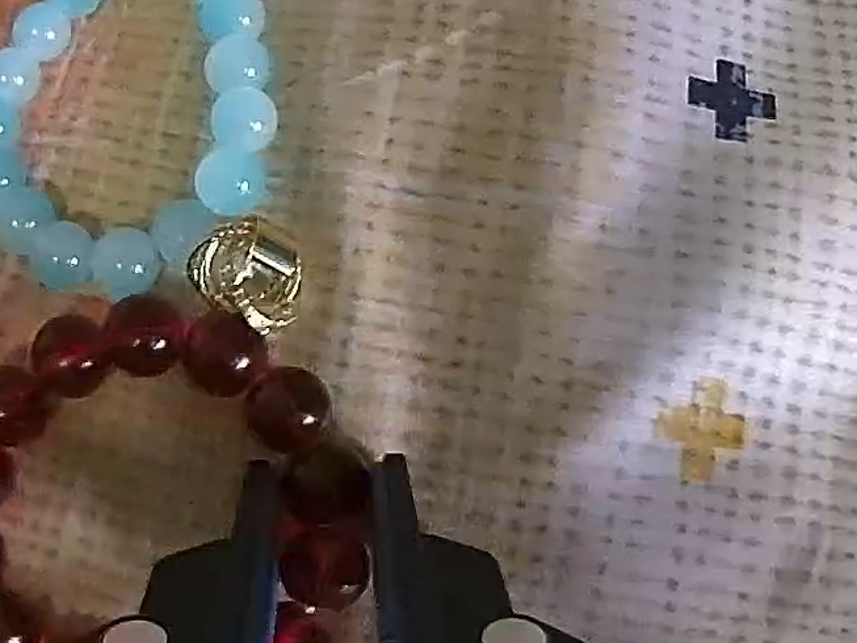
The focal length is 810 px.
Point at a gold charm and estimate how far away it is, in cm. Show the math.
Location: (248, 270)
Opposite edges: (207, 236), (297, 308)
Size in pixels = sqrt((297 - 207)^2 + (308 - 236)^2) = 115 px
True size: about 1.9 cm
Distance = focal length * true size / size in pixels = 810 * 1.9 / 115 = 13.4 cm
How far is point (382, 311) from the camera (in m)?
0.124
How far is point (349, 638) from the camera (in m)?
0.112
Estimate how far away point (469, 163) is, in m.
0.129
